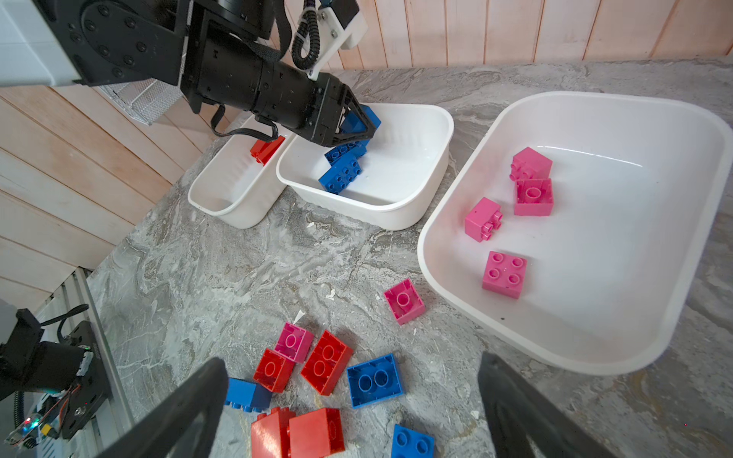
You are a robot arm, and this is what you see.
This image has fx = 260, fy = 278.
Does the pink brick at <505, 271> lie more than 9 centimeters away from the gripper's fingertips in a direct line?
=> Yes.
Should the robot shift its gripper right or left to close the space between the gripper and the blue brick at <375, 384>?
=> right
Answer down or up: on screen, which way is the pink brick at <505, 271> from the blue brick at <375, 384>?
=> up
